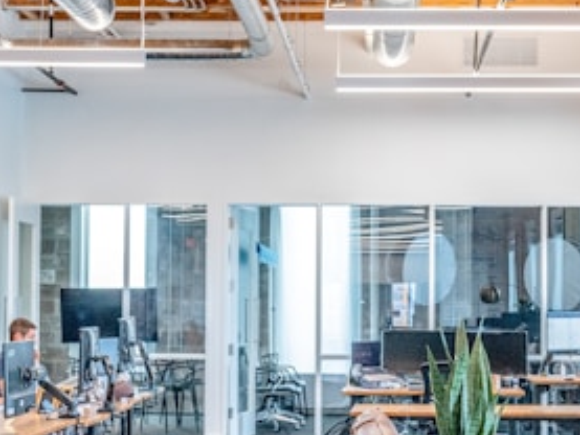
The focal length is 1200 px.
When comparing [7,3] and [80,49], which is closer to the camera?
[80,49]

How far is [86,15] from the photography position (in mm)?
9548

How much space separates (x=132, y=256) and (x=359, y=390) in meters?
3.61

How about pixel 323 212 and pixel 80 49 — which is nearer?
pixel 80 49

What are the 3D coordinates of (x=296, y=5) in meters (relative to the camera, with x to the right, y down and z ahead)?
(0.06, -2.03, 11.59)

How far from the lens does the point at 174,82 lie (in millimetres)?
12018

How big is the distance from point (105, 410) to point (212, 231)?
15.2ft

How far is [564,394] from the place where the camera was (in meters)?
10.7

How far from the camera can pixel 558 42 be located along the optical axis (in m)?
11.9

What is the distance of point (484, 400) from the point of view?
4365 millimetres

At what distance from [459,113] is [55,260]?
4.29 m

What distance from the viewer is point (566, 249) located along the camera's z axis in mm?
11754

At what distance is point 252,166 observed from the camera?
470 inches

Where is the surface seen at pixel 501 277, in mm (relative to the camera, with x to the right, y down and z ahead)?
(2091, 590, 11815)

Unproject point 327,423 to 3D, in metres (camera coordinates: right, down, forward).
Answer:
(0.39, 2.13, 12.40)

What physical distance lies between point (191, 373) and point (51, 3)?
3.81 m

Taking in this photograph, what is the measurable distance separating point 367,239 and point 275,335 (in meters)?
1.42

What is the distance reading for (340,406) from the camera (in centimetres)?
1232

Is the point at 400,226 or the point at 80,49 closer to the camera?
the point at 80,49

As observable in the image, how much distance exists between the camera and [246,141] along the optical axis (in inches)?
471

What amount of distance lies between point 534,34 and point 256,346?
4.21 meters
